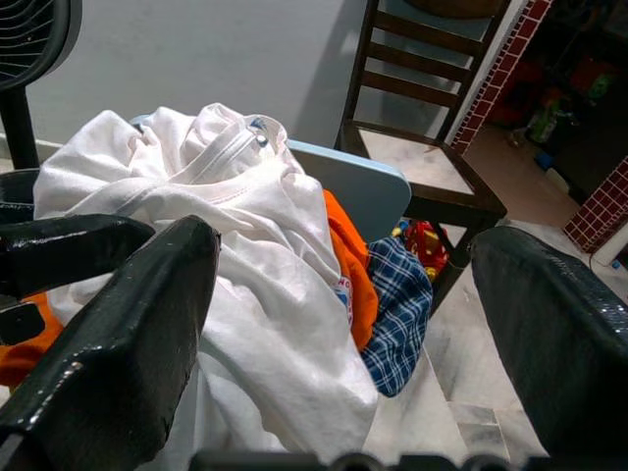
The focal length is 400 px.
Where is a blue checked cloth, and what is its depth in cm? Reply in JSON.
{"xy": [397, 275], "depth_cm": 38.4}
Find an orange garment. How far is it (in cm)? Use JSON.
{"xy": [349, 245], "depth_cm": 38.5}
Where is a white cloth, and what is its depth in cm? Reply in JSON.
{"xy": [280, 382], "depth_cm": 20.2}
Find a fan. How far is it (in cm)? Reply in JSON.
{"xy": [37, 28], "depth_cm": 48.6}
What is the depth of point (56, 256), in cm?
16.6
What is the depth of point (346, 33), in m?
1.123
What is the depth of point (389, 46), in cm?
110.2
